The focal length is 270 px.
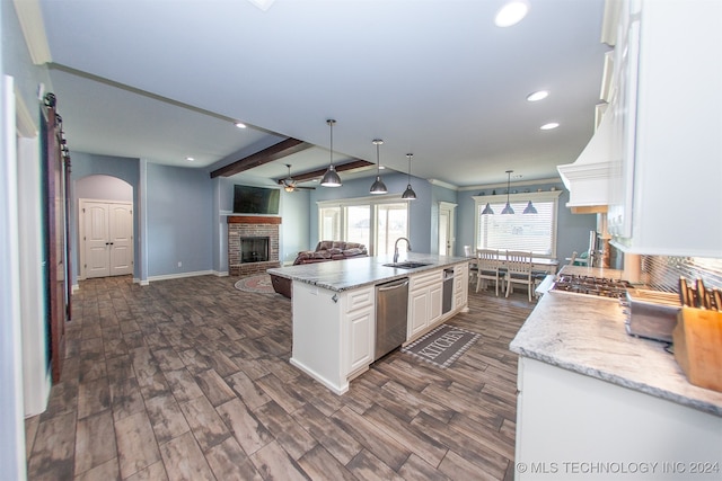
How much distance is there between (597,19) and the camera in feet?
4.77

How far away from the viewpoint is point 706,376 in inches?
33.3

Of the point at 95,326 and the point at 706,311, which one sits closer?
the point at 706,311

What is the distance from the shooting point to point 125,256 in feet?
22.7

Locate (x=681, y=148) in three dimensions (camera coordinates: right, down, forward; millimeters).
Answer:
(955, -275, 812)

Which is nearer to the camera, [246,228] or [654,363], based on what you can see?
[654,363]

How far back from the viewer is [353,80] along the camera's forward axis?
209cm

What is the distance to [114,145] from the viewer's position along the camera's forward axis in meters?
4.82

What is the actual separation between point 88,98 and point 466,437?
4.78 metres

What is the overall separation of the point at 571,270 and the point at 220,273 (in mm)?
7122

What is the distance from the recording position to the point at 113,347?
2.96m

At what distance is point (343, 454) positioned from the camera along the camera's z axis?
5.33 ft

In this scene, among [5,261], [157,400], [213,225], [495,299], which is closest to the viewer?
[5,261]

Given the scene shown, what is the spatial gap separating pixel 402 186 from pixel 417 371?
477cm

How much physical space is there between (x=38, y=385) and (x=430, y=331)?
3.52m

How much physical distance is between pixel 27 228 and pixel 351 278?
7.68 ft

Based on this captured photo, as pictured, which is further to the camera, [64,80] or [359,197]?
[359,197]

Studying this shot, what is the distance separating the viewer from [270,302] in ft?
15.4

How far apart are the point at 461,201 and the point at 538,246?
2.07 metres

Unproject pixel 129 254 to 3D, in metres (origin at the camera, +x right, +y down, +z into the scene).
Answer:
(-5.93, 0.35, 6.98)

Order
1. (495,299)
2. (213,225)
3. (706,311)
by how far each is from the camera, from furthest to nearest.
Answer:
(213,225), (495,299), (706,311)

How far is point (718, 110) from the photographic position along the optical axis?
2.54 feet

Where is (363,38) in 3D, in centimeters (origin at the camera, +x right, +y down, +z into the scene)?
(2, -121, 163)
